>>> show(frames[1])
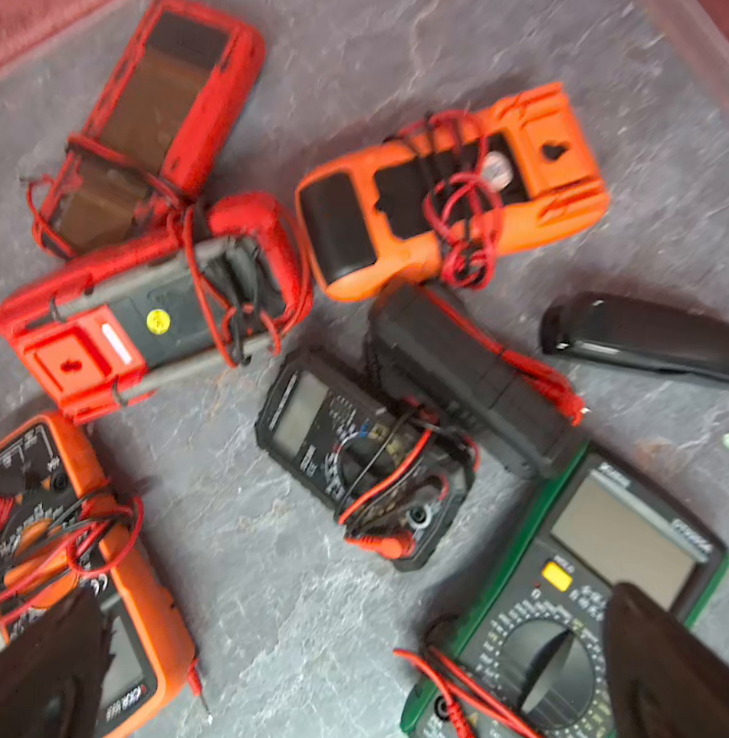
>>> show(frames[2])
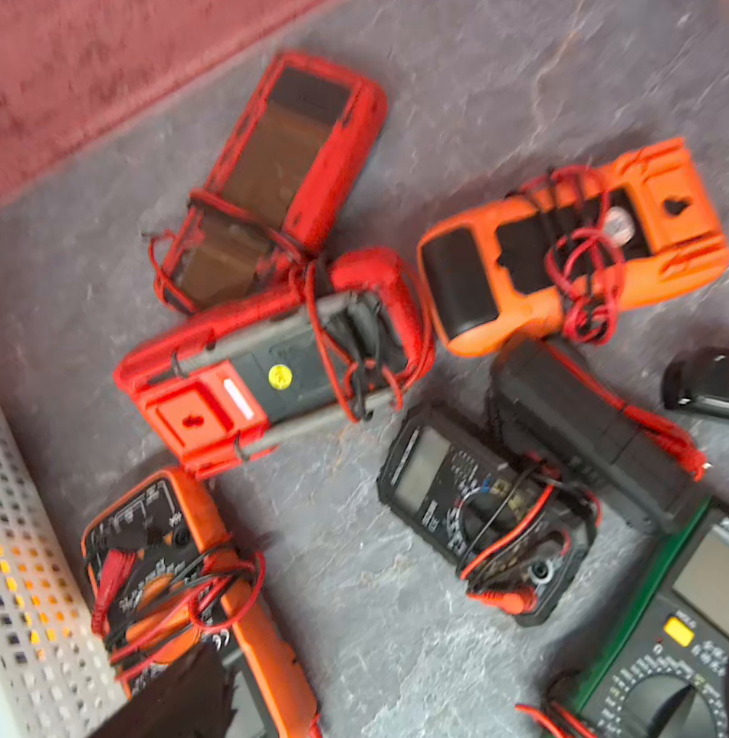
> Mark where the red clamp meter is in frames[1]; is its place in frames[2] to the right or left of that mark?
Right.
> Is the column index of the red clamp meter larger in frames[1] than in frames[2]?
No.
